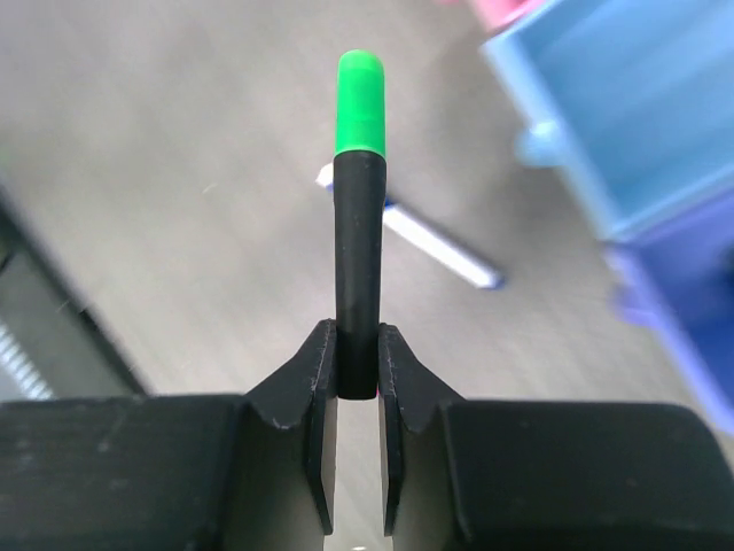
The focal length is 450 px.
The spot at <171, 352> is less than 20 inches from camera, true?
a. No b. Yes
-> b
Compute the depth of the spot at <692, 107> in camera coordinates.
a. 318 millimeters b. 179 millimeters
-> b
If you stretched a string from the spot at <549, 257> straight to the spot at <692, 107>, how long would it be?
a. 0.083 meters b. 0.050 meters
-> a
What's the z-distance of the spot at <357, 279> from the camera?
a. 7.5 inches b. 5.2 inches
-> b
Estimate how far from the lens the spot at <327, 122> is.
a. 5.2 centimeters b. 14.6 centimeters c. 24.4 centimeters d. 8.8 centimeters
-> c
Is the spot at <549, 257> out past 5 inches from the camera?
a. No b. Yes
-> b
